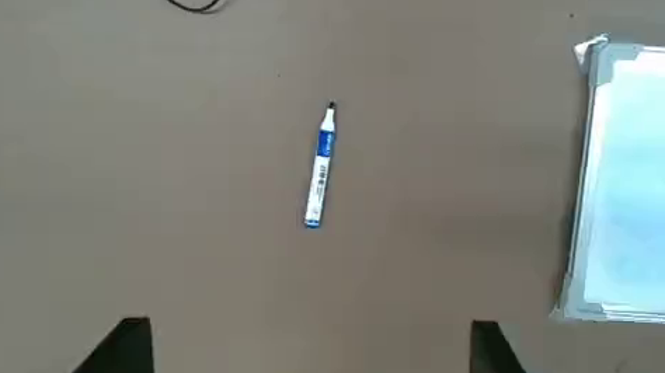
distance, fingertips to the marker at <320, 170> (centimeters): 42.5
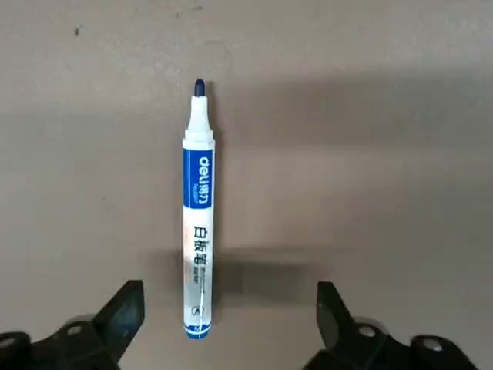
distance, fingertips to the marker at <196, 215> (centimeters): 4.3
